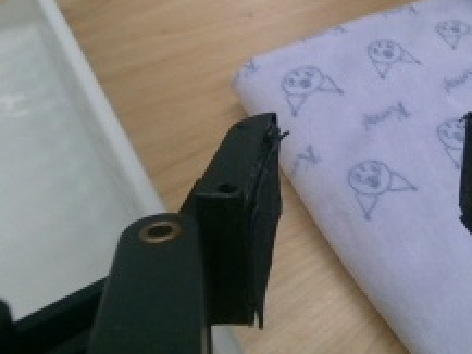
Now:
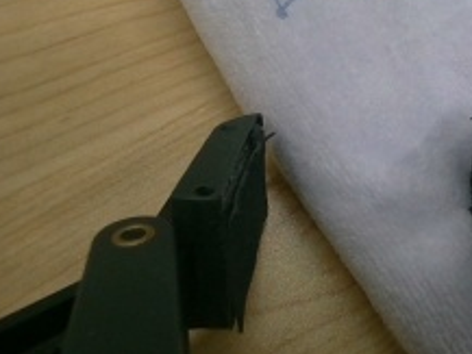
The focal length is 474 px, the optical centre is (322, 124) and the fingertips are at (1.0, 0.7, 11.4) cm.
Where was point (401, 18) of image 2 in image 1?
[432, 211]
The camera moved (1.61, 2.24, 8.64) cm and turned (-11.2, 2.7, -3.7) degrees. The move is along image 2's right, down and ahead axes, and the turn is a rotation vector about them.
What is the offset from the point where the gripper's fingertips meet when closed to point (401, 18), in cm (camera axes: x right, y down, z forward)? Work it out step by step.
Same point in image 1: (432, 211)
Lens distortion: small
Without the rotation = (432, 211) rotated by (11.2, -2.7, 3.7) degrees = (404, 123)
Shift in y = 123 − 18 = 105 px
Pixels from centre = 123 − 124 = -1 px
Depth = (focal length × move down − pixels from centre × move ahead) / shift = (474 × 2.24 − (-1) × 8.64) / 105 = (1061.76 − (-8.64)) / 105 = 1070.4 / 105 = 10.2 cm
Right of the camera = (x − centre x) × depth / focal length = (401 − 322) × 10.2 / 474 = 1.7 cm
Down from the camera = (y − centre y) × depth / focal length = (18 − 124) × 10.2 / 474 = -2.3 cm
Offset = (right, down, depth) − fingertips = (1.7, -2.3, 10.2) − (1.0, 0.7, 11.4) = (0.7, -3.0, -1.2) cm
Is that point where the fingertips would close? no
